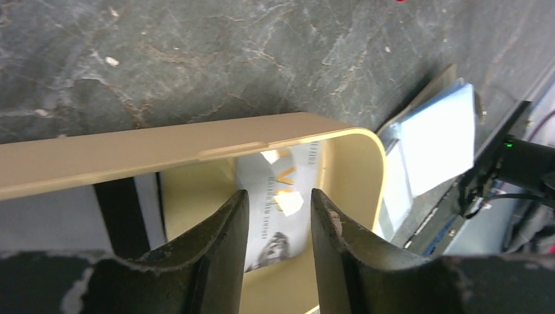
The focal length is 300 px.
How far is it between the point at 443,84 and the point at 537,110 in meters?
0.414

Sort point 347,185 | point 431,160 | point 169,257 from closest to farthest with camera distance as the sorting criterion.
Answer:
point 169,257, point 347,185, point 431,160

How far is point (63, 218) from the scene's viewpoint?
99mm

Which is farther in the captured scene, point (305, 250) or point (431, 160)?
point (431, 160)

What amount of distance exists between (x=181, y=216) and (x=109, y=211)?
32 millimetres

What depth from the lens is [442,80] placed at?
0.241 meters

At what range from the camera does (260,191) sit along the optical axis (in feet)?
0.513

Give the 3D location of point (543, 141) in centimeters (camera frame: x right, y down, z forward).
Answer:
(54.5, -3.1, 60.3)

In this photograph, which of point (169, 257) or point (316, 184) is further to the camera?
point (316, 184)

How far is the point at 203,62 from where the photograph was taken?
125 mm

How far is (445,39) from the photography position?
0.240 m

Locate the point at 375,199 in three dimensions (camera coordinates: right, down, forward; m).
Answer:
(0.053, 0.023, 0.162)

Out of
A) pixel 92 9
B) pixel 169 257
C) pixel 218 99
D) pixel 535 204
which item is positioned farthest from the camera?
pixel 535 204

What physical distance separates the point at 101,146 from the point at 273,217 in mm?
98

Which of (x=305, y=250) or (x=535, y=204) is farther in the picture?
(x=535, y=204)

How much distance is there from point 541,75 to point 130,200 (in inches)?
23.38

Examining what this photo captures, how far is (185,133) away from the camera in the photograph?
0.112 m

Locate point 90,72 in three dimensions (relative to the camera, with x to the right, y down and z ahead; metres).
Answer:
(-0.063, -0.029, 0.102)

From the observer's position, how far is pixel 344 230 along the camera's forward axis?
0.297 ft

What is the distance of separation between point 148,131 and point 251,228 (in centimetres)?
7.6

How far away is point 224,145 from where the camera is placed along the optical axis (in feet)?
0.328

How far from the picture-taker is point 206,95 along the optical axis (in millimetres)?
131

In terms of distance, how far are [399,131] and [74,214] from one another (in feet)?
0.674
